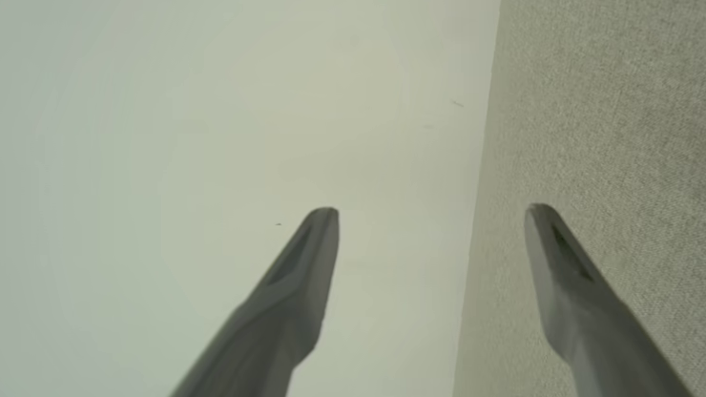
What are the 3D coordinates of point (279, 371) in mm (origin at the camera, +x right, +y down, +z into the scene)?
(-12, 30, 83)

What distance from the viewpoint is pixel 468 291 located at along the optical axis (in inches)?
19.05

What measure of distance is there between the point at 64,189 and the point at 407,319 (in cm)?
54.1

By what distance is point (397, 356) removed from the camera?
86.2 cm

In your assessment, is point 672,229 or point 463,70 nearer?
point 672,229

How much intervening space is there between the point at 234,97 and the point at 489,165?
37.3 cm

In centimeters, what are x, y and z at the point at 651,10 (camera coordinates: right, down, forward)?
(11.4, -7.4, 16.3)

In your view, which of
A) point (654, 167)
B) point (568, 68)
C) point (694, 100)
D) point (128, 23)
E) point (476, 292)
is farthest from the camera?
point (128, 23)

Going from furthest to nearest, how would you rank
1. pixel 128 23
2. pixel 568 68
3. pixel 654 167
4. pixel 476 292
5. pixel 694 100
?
1. pixel 128 23
2. pixel 476 292
3. pixel 568 68
4. pixel 654 167
5. pixel 694 100

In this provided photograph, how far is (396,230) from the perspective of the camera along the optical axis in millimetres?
723

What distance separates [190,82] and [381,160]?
257 millimetres

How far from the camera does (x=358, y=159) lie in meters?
0.669

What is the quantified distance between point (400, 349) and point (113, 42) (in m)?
0.634

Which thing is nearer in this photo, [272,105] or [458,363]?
[458,363]

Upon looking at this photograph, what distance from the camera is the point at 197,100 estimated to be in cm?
64.7

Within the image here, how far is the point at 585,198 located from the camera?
0.711 feet

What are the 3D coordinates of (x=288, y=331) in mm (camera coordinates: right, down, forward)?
(-11, 24, 88)

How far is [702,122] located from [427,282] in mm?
653

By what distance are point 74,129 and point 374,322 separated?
0.514 m

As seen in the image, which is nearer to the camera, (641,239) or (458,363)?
(641,239)

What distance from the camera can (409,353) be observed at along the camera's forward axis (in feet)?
2.814

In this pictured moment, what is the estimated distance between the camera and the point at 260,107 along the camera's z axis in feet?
2.110

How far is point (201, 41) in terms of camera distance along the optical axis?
0.608m
